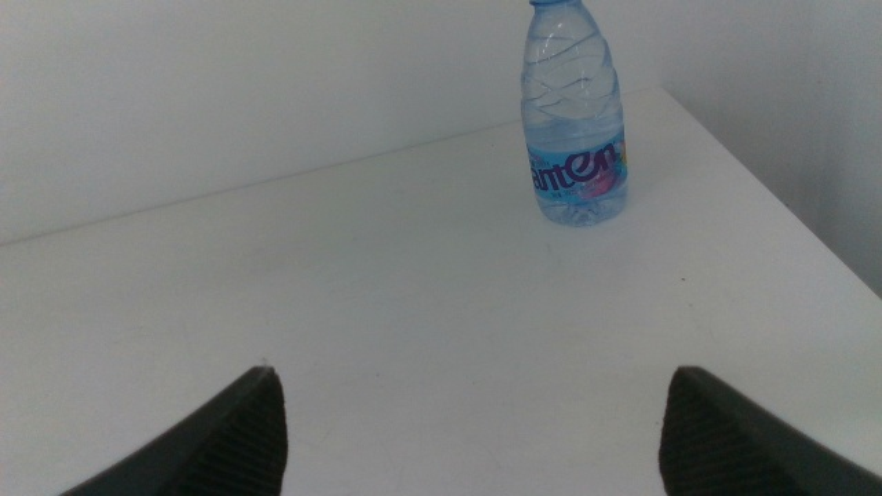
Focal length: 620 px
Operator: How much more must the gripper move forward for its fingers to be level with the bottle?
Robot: Around 11.8in
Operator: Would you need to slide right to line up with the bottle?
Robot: Yes
